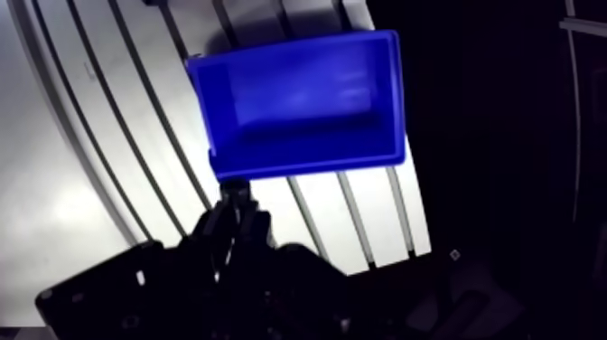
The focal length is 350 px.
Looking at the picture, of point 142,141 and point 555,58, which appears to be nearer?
point 142,141

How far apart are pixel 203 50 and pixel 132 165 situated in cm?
15.7

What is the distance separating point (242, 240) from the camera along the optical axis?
13.6 centimetres

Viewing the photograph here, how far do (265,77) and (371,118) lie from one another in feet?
0.35

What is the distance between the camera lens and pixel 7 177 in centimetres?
36.4

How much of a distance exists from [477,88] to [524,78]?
0.23m

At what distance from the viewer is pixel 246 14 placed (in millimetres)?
284

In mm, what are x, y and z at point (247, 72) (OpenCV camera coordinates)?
(-49, -98, 307)

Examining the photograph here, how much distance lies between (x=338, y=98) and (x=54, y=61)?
321 mm

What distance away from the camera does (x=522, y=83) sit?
1.09 meters

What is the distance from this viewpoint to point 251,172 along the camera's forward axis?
0.28 m

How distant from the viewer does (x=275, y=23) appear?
0.943 feet

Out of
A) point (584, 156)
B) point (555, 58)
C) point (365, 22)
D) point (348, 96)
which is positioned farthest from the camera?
point (584, 156)

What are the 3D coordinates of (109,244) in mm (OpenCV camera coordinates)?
(-252, 87, 405)

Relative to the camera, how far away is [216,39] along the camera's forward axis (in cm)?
29.5

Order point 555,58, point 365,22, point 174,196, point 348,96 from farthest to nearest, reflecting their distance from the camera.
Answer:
point 555,58 → point 174,196 → point 348,96 → point 365,22

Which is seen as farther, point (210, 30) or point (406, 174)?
point (406, 174)

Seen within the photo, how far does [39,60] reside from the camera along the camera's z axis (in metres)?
0.30

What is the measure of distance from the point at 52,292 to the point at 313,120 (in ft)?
0.89

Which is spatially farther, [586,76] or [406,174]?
[586,76]

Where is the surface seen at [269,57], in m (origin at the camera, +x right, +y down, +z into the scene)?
(-0.027, -0.111, 0.300)

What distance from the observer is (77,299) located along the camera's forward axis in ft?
0.31

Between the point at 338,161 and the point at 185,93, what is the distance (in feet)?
0.55
